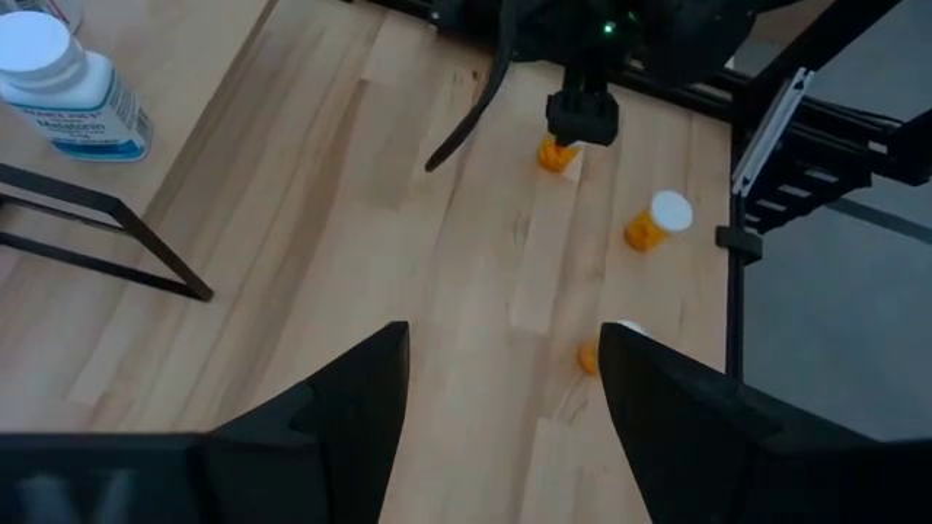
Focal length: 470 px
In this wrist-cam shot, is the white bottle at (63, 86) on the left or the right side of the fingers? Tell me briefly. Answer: The white bottle at (63, 86)? left.
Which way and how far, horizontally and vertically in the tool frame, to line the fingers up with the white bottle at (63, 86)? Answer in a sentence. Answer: It's 8.8 in to the left and 2.4 in up in the gripper's frame.
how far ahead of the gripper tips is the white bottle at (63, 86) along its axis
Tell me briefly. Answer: The white bottle at (63, 86) is 6.5 in ahead.
